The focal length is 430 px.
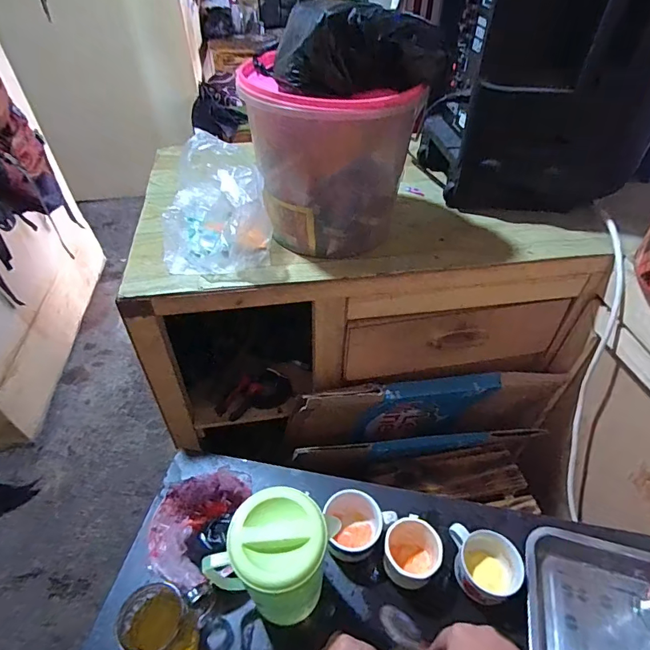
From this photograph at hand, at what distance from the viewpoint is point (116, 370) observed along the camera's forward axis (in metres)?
1.94

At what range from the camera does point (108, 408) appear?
6.068ft

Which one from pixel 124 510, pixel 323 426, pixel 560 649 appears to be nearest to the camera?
pixel 560 649

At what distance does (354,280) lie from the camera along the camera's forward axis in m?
0.66

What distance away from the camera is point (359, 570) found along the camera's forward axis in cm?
63.5

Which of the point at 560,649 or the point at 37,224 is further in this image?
the point at 37,224

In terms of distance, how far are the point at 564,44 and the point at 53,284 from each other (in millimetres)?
2111

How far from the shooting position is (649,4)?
551mm

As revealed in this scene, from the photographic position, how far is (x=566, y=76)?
0.62m

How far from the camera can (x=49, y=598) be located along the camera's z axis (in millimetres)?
1314

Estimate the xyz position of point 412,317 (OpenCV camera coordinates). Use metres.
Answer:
(0.149, -0.012, 0.734)

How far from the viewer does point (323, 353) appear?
30.15 inches

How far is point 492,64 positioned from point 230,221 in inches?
17.96

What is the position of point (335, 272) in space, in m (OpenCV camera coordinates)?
(0.016, -0.080, 0.660)

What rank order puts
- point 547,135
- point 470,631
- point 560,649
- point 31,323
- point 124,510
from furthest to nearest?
point 31,323
point 124,510
point 547,135
point 560,649
point 470,631

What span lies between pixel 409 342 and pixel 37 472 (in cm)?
152.9

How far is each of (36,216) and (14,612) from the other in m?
1.42

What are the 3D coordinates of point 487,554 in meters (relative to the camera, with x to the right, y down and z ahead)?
(0.242, 0.341, 0.643)

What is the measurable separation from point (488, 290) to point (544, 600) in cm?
46.0

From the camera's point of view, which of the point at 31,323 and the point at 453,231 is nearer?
the point at 453,231

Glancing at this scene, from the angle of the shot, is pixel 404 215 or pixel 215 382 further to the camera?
pixel 215 382

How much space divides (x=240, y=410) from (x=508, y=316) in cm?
53.7

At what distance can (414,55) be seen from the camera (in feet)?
1.76
